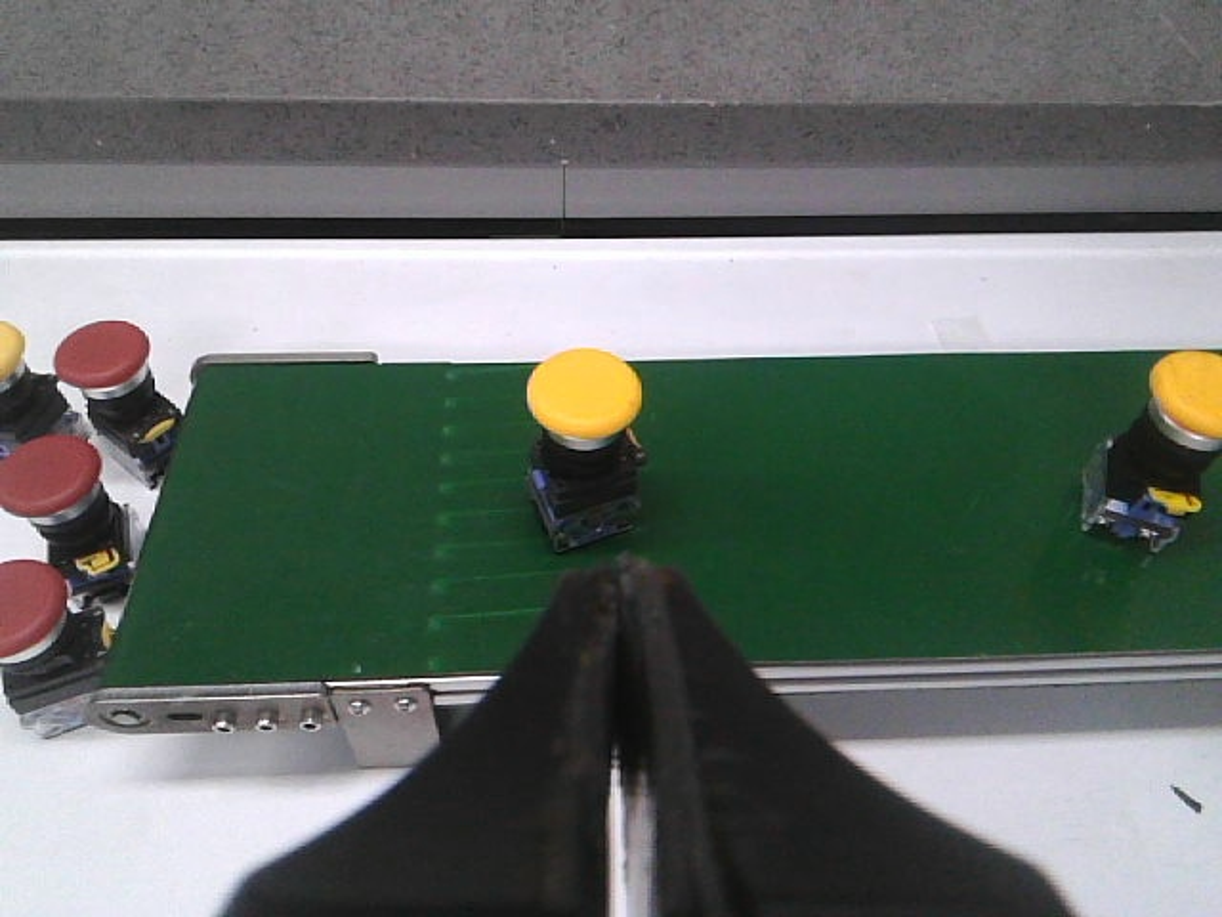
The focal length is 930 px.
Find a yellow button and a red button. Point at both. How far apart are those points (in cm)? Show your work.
Yellow button: pixel (583, 392), depth ≈ 31.6 cm
Red button: pixel (100, 354), depth ≈ 40.1 cm
Difference in the image plane ≈ 20.8 cm
Depth difference = 40.1 - 31.6 = 8.5 cm
Distance = sqrt(difference in the image plane^2 + depth difference^2) = sqrt(20.8^2 + 8.5^2) = 22.5 cm
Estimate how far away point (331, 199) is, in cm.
55.2
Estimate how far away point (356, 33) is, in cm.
53.2
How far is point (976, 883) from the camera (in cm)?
5.8
